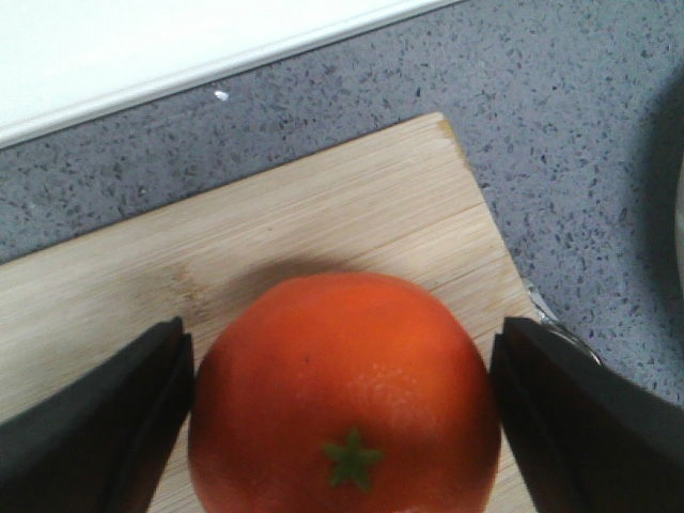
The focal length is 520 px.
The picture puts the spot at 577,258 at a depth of 19 centimeters.
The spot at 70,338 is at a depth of 14 centimeters.
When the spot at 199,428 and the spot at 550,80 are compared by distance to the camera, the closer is the spot at 199,428.
